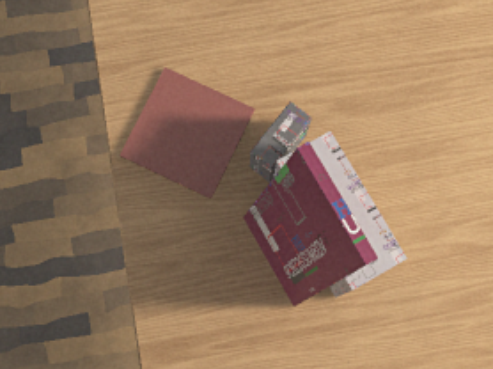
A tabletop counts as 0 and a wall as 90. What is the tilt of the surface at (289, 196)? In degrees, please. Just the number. 78
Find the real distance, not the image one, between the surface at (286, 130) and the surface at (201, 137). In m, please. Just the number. 0.10
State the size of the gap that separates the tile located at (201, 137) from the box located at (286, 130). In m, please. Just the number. 0.02
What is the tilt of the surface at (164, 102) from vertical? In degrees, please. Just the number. 90
